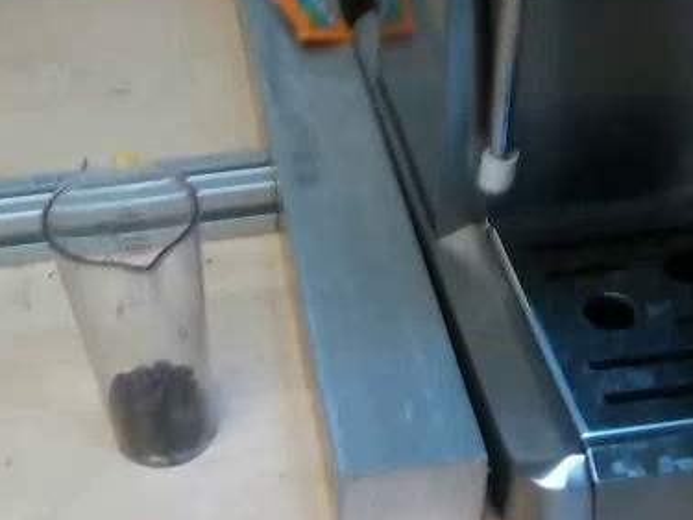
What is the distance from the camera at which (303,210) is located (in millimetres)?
464

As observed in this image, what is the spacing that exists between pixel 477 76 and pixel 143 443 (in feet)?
0.60

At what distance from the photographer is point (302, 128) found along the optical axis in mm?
507

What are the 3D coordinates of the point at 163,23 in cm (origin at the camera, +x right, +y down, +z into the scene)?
(-11.0, -14.2, 67.3)

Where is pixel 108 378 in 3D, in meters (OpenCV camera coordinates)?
(-0.085, 0.042, 0.395)

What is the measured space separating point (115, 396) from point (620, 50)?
22.0cm

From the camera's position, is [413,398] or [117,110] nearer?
[413,398]

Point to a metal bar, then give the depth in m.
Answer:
(372, 326), 0.413 m

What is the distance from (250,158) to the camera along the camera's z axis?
524mm

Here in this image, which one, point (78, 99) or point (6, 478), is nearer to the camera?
point (6, 478)

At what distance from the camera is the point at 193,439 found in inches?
16.70

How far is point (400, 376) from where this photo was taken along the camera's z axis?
395mm

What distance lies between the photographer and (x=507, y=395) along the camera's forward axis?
38.8cm

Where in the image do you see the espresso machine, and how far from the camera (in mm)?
(649, 104), 429 mm

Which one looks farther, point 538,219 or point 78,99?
point 78,99

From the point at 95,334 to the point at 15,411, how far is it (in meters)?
0.10

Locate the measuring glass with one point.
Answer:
(132, 289)

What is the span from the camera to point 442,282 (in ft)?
1.42

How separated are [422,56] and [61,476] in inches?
8.53

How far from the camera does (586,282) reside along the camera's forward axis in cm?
42.2
